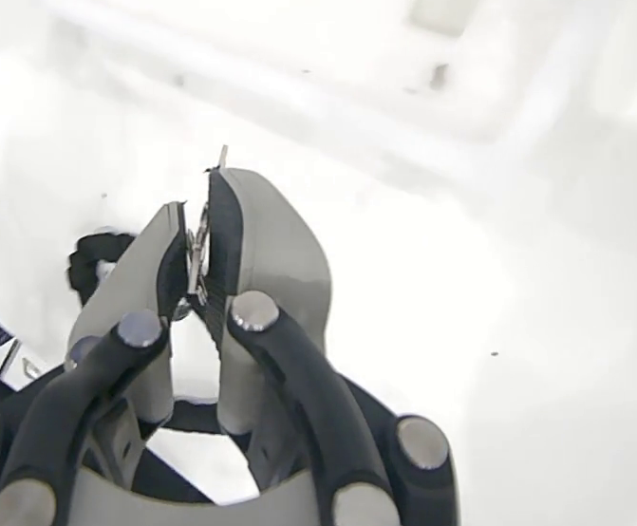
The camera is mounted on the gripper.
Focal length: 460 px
How much extra distance from the camera does the spot at [336, 221] have compared with the spot at [557, 165]? Round it.
Answer:
6 cm
the depth at the spot at [338, 221]? Round it.
Answer:
30 cm
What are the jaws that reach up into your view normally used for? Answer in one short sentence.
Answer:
They are used to grasp and hold objects.
I want to know how far the point at [195, 247] is from the camera. Round it.
Answer:
11 cm
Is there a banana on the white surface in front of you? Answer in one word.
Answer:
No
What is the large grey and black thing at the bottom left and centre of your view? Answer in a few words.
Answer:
A two-fingered robot gripper
